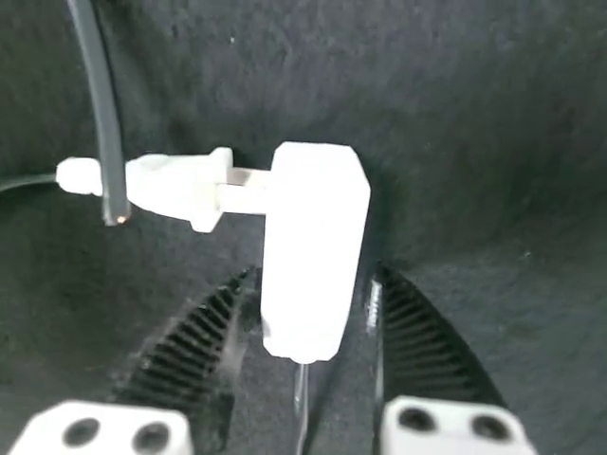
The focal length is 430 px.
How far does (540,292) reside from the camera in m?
0.130

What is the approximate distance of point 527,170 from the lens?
0.110 meters

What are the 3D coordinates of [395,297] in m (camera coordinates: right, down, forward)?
(0.026, 0.020, 0.113)

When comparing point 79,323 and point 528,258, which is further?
point 79,323

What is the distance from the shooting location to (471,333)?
14.0cm

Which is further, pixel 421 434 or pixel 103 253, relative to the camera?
pixel 103 253

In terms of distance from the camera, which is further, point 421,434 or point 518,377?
point 518,377

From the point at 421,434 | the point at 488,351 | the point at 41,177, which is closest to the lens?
the point at 421,434

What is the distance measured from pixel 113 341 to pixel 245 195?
8.4 cm

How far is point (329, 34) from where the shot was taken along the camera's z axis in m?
0.094

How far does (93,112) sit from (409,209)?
8.5 cm

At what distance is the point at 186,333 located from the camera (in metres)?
0.100

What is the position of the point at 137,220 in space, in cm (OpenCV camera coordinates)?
(-4.6, 0.0, 12.3)

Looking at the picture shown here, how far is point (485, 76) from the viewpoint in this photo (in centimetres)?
9.7

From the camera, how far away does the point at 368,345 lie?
14.7cm

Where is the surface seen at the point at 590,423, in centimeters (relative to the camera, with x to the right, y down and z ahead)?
(11.1, 7.7, 16.3)

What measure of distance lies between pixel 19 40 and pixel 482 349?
0.157 m

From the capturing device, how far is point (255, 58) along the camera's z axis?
0.320 feet

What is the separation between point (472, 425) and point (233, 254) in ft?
0.252

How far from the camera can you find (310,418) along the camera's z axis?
0.561ft

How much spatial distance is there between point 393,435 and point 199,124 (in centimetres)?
8.0

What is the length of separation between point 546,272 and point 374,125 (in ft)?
0.227

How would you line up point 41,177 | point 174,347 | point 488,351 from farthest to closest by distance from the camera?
point 488,351, point 41,177, point 174,347
